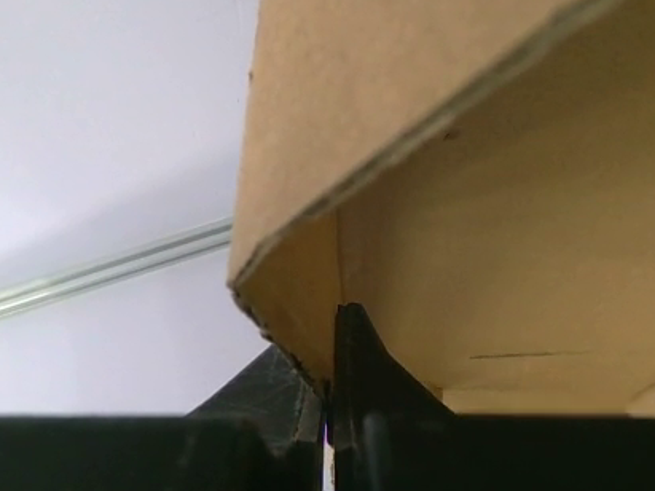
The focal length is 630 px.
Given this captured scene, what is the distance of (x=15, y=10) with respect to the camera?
499 millimetres

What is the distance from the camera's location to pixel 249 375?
9.8 cm

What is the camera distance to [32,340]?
2.642 ft

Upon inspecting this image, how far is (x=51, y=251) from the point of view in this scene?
780 mm

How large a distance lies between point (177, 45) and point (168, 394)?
0.443m

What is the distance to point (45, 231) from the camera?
0.740 m

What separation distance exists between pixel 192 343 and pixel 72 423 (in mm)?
809

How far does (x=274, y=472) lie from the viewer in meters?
0.045

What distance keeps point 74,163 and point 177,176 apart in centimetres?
11.8

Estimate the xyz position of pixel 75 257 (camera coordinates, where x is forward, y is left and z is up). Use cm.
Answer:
(80.8, 32.3, -1.5)

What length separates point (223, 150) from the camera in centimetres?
72.5

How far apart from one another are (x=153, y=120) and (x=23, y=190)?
161mm

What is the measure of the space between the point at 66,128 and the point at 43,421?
647 mm

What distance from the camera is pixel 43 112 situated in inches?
23.45

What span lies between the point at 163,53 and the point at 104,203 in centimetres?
22.8

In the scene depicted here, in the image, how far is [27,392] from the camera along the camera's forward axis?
2.593 feet

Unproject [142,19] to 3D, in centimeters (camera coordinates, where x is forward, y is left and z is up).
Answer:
(54.4, 16.1, 19.7)

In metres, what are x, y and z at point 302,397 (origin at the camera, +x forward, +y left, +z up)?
(0.089, 0.004, -0.022)
